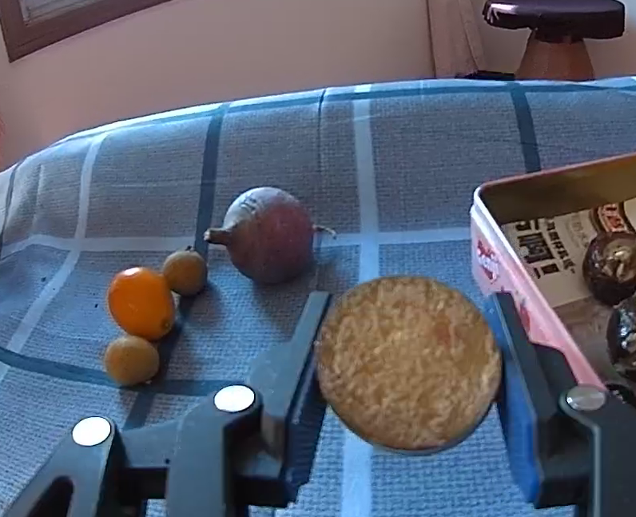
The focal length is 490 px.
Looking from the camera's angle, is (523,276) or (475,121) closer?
(523,276)

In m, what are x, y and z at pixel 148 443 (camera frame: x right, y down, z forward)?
(-0.032, 0.034, 0.081)

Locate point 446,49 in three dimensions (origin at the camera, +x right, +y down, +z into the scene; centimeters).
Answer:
(60.1, -100.1, 213.9)

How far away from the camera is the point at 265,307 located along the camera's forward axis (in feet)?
0.852

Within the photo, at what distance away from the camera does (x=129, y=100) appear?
113.7 centimetres

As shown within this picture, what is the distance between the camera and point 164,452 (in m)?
0.079

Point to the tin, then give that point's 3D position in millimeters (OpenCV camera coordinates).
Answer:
(625, 166), at (168, -47, 227)

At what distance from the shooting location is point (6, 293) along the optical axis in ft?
0.995

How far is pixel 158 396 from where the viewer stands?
22.1cm

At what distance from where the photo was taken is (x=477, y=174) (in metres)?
0.284

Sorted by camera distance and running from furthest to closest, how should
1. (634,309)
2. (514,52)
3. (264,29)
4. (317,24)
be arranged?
1. (514,52)
2. (317,24)
3. (264,29)
4. (634,309)

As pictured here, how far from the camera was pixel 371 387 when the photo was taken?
90 mm

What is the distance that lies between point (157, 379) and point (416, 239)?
0.529 feet

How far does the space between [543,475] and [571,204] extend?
212 millimetres

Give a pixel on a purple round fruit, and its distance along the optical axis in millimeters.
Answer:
[269, 236], 247 millimeters

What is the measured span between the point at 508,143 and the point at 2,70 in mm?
1046

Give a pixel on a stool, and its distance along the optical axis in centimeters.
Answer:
(553, 28), 156.0 centimeters

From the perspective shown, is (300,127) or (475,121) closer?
(475,121)

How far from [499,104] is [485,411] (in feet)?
0.826

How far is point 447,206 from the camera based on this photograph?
0.283 meters
